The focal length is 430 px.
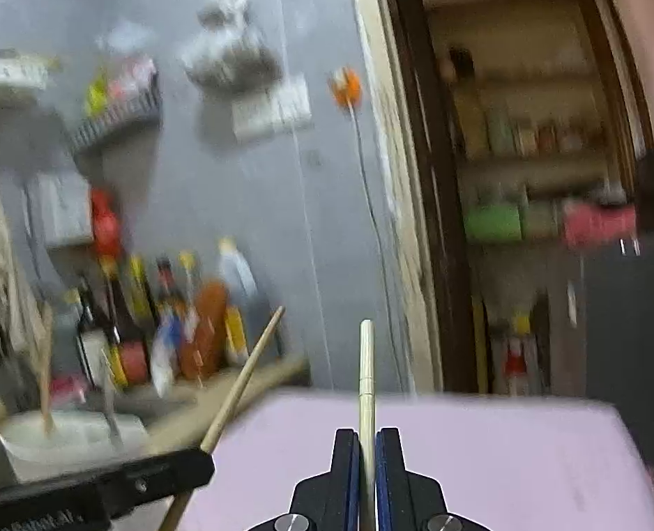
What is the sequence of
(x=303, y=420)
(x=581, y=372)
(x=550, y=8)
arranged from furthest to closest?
(x=550, y=8)
(x=581, y=372)
(x=303, y=420)

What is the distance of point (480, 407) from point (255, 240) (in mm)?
563

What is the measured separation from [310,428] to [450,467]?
0.643ft

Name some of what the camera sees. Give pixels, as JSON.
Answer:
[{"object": "paler chopstick", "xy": [367, 375]}]

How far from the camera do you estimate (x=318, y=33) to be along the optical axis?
2.540 feet

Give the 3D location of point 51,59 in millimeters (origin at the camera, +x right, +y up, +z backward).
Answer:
(-640, 504, -761)

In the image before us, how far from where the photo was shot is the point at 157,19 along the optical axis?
0.94 m

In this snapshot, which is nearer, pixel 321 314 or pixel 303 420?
pixel 303 420

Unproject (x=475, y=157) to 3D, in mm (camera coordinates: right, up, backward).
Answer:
(674, 518, -1876)

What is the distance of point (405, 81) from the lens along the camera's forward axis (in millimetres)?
785

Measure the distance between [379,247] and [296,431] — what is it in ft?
1.27

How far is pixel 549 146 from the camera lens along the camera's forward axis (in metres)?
1.75

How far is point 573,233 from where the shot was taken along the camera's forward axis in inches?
59.88

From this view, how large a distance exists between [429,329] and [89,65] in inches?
44.77

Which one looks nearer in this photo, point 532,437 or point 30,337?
point 532,437

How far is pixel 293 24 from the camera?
2.595ft

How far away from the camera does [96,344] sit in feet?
2.67

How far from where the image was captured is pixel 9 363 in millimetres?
726
